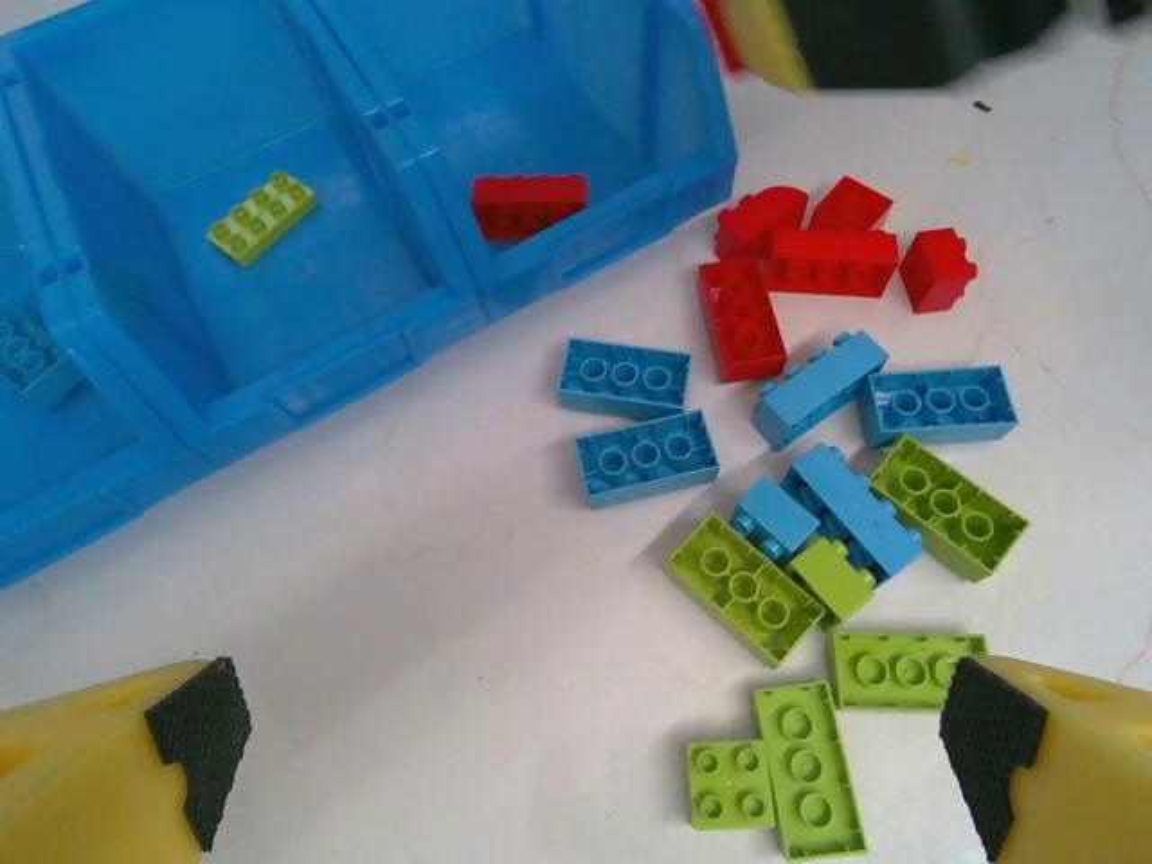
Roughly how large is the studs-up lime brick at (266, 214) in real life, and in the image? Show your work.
Physical span ~ 6.3 cm
Opposite edges: (224, 251), (303, 183)
Span in the image = sqrt((303 - 224)**2 + (251 - 183)**2) = 104 px
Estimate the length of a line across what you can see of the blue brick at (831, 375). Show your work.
Physical span ~ 6.9 cm
Opposite edges: (758, 427), (876, 344)
Span in the image = sqrt((876 - 758)**2 + (427 - 344)**2) = 144 px
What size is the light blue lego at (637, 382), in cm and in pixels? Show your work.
Physical span ~ 6.4 cm
Opposite edges: (562, 372), (687, 390)
Span in the image = sqrt((687 - 562)**2 + (390 - 372)**2) = 126 px
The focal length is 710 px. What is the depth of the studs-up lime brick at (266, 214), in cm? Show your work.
Depth = focal length * physical span / span in the image = 710 * 6.3 / 104 = 43.0 cm
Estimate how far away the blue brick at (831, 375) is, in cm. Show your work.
Depth = focal length * physical span / span in the image = 710 * 6.9 / 144 = 34.0 cm
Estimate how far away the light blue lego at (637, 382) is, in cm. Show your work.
Depth = focal length * physical span / span in the image = 710 * 6.4 / 126 = 36.1 cm
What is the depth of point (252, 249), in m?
0.423
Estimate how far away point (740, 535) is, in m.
0.313
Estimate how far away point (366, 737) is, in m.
0.314
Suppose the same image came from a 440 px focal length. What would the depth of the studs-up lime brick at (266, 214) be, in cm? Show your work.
Depth = focal length * physical span / span in the image = 440 * 6.3 / 104 = 26.7 cm
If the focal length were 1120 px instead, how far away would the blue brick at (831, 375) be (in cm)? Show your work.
Depth = focal length * physical span / span in the image = 1120 * 6.9 / 144 = 53.7 cm
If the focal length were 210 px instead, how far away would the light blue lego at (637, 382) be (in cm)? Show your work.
Depth = focal length * physical span / span in the image = 210 * 6.4 / 126 = 10.7 cm
